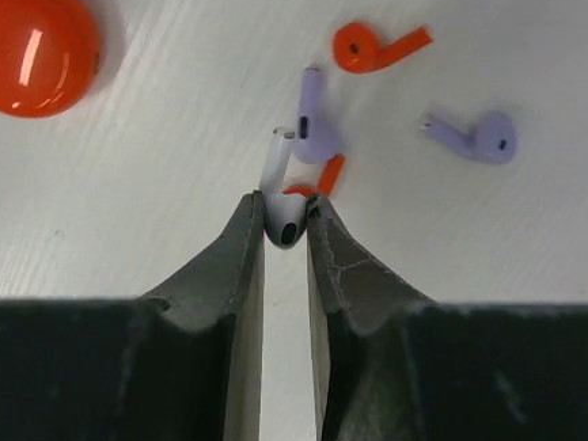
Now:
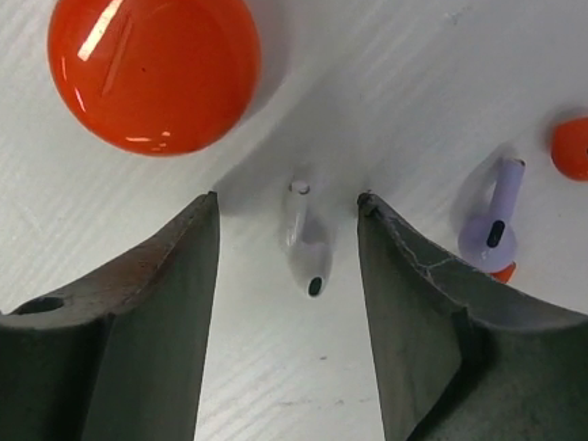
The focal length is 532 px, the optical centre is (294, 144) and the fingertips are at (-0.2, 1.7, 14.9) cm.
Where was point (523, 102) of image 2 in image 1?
[301, 21]
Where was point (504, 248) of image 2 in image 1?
[322, 140]
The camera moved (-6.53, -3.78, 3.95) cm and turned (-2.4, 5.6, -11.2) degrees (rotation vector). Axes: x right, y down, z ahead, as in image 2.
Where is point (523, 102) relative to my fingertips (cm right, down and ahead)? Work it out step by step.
Same point in image 1: (301, 21)
Lens distortion: small
Corrected for the turn = (301, 21) rotated by (2.4, -5.6, 11.2) degrees = (275, -4)
Shift in x = 275 - 523 = -248 px
Pixels from centre = 275 - 294 = -19 px
Depth = (focal length × move right - pixels from centre × move ahead) / shift = (532 × (-6.53) - (-19) × 3.95) / (-248) = (-3473.96 - (-75.05)) / (-248) = -3398.91 / (-248) = 13.7 cm
Right of the camera = (x - centre x) × depth / focal length = (523 - 294) × 13.7 / 532 = 5.9 cm
Down from the camera = (y - centre y) × depth / focal length = (102 - 144) × 13.7 / 532 = -1.1 cm
Offset = (right, down, depth) - fingertips = (5.9, -1.1, 13.7) - (-0.2, 1.7, 14.9) = (6.1, -2.8, -1.2) cm
Would closing now pinch that exact spot? no
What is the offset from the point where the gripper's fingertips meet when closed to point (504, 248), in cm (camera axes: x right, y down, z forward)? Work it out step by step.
Same point in image 1: (322, 140)
Lens distortion: small
Corrected for the turn = (322, 140) rotated by (2.4, -5.6, 11.2) degrees = (273, 118)
Shift in x = 273 - 504 = -231 px
Pixels from centre = 273 - 294 = -21 px
Depth = (focal length × move right - pixels from centre × move ahead) / shift = (532 × (-6.53) - (-21) × 3.95) / (-231) = (-3473.96 - (-82.95)) / (-231) = -3391.01 / (-231) = 14.7 cm
Right of the camera = (x - centre x) × depth / focal length = (504 - 294) × 14.7 / 532 = 5.8 cm
Down from the camera = (y - centre y) × depth / focal length = (248 - 144) × 14.7 / 532 = 2.9 cm
Offset = (right, down, depth) - fingertips = (5.8, 2.9, 14.7) - (-0.2, 1.7, 14.9) = (6.0, 1.2, -0.2) cm
Would closing now pinch that exact spot? no
